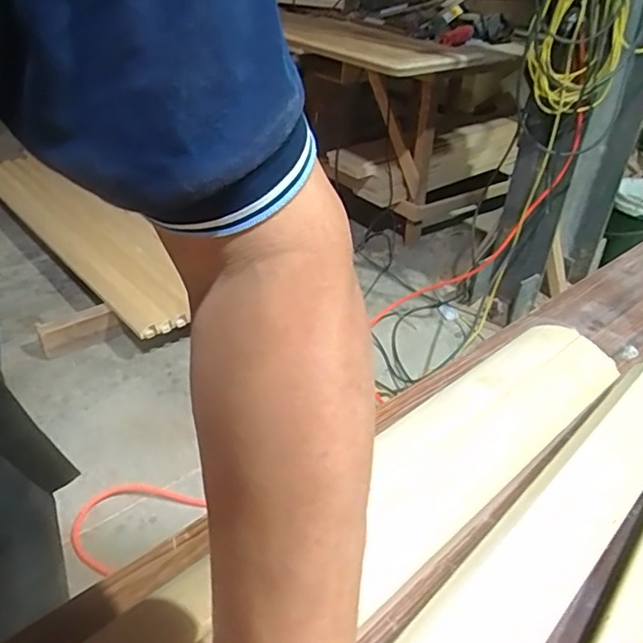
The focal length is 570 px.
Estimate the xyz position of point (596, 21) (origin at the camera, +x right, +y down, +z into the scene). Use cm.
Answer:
(75.2, -82.3, 154.4)

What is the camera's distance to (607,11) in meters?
1.524

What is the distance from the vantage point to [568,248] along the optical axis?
2.640 meters

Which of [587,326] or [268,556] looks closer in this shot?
[268,556]

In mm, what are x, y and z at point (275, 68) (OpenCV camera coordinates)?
(-18, -101, 223)

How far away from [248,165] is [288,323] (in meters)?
0.067

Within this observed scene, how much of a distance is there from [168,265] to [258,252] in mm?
1856

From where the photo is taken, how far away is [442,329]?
2.197 meters

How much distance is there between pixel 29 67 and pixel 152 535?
1312 mm

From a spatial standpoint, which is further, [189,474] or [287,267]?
[189,474]

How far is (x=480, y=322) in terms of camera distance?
7.144 feet

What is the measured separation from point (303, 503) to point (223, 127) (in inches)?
6.04

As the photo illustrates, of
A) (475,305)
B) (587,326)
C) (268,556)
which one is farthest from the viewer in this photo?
(475,305)

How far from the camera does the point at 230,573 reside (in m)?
0.244

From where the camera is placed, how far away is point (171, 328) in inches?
72.89

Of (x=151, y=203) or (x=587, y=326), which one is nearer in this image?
(x=151, y=203)

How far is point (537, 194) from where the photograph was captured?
6.240ft

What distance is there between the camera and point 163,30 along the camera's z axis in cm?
19.4

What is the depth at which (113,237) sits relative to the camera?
2.171m

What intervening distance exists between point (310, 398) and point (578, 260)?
2.610 meters

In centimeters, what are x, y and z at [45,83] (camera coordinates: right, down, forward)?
(-9.6, -8.3, 19.4)

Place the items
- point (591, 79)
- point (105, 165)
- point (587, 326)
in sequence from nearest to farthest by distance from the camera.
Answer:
point (105, 165)
point (587, 326)
point (591, 79)

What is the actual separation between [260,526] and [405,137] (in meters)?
2.367
